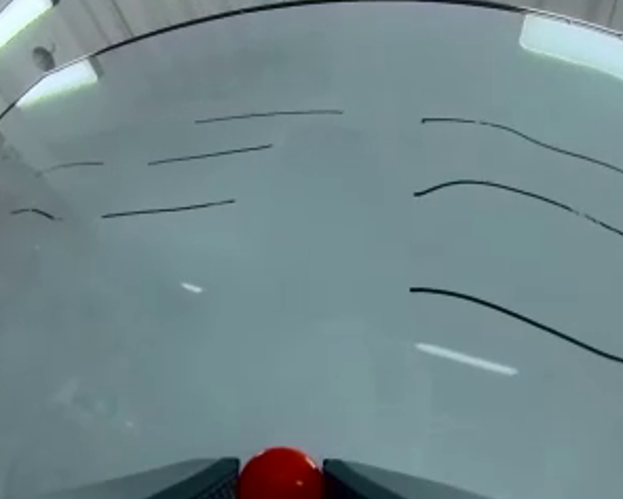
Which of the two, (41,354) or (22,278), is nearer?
(41,354)

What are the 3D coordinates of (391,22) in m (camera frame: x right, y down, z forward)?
(0.096, -0.267, 0.345)

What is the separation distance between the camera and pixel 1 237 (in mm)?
232

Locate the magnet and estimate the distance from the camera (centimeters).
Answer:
(281, 489), 8.4 centimeters

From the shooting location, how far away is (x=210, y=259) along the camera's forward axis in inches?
6.66

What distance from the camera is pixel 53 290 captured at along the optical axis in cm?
17.6

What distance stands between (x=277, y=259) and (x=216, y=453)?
0.096 meters

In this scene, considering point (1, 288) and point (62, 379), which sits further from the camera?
point (1, 288)

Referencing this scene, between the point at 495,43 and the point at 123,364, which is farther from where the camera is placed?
the point at 495,43

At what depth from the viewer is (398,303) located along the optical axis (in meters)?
0.138

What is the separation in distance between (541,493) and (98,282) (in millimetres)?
245

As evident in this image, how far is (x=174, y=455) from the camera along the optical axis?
111 mm

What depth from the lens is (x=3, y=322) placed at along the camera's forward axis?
0.168 meters

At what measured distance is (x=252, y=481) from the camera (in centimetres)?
8.4

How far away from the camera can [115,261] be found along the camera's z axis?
181 millimetres

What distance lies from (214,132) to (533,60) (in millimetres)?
302

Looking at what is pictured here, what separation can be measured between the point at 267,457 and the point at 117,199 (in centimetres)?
21.4

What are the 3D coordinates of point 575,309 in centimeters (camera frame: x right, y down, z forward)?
(11.9, 2.2, 12.1)
